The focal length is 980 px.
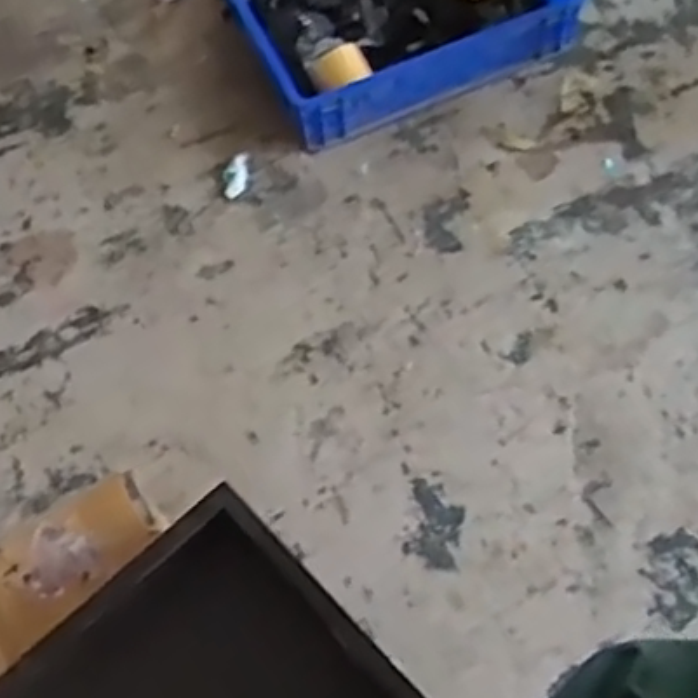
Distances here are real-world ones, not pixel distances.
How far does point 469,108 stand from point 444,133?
66 mm

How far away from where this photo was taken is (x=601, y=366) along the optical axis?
1624mm

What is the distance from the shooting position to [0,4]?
2093mm

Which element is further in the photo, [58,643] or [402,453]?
[402,453]

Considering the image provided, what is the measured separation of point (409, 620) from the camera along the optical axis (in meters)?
1.46

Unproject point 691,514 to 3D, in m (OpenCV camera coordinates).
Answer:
(0.525, 0.253, 1.506)

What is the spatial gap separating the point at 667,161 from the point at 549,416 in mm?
571

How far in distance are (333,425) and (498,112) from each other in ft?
2.26

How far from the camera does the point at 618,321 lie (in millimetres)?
1662

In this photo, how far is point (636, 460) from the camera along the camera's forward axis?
60.85 inches

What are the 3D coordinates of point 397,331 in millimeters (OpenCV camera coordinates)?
(83, -30, 1668)

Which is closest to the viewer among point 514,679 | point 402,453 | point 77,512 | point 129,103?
point 77,512

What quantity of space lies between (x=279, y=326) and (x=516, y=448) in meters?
0.46

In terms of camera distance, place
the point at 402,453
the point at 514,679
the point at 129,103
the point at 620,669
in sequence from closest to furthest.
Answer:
the point at 620,669
the point at 514,679
the point at 402,453
the point at 129,103

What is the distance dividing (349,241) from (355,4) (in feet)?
1.48

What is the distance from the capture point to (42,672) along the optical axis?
79.0 centimetres

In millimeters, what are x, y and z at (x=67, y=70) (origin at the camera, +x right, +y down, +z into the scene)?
(-595, -588, 2057)

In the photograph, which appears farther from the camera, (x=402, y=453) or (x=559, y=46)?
(x=559, y=46)

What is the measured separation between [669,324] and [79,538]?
3.650 feet

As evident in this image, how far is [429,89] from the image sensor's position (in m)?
1.82

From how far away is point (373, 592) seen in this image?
1476 mm

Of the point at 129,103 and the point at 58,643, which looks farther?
the point at 129,103

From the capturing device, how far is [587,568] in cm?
148.3
